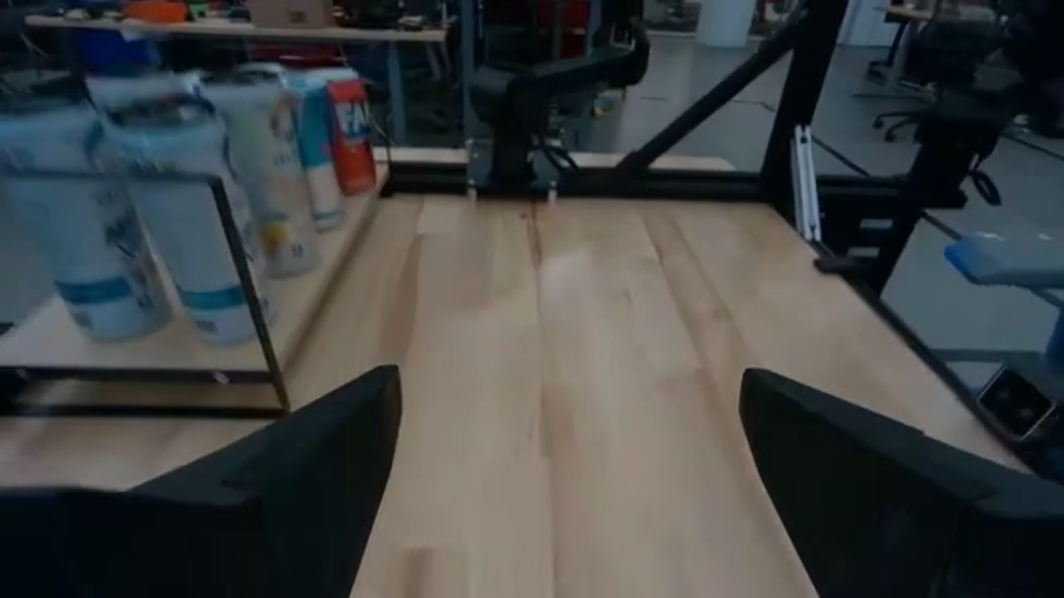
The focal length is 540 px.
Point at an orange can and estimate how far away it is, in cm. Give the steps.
Position in the image: (353, 148)
Opposite edges: (344, 80), (358, 193)
Apparent size = √((358 - 344)² + (193 - 80)²) = 114 px
True size ≈ 12.0 cm
Distance = focal length · true size / apparent size = 540 · 12.0 / 114 = 56.8 cm
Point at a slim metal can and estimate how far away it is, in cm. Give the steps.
Position in the image: (250, 97)
Opposite edges: (238, 74), (311, 268)
Apparent size = √((311 - 238)² + (268 - 74)²) = 207 px
True size ≈ 15.6 cm
Distance = focal length · true size / apparent size = 540 · 15.6 / 207 = 40.7 cm
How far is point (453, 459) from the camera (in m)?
0.36
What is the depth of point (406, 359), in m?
0.44
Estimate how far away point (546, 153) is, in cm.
73.6
